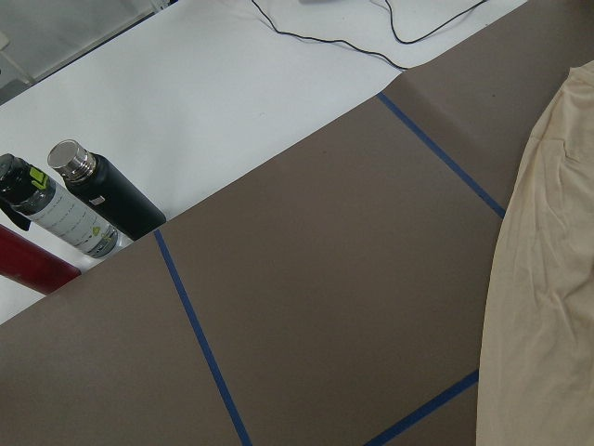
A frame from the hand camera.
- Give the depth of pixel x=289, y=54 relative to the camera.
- ~0.916 metres
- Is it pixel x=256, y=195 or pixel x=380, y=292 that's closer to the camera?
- Pixel x=380, y=292
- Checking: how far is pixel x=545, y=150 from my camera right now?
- ~0.557 metres
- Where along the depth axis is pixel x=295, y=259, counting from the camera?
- ~0.573 metres
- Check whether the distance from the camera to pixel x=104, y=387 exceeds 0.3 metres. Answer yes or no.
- Yes
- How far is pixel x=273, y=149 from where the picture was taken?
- ~0.803 metres
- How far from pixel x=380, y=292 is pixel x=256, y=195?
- ~0.231 metres
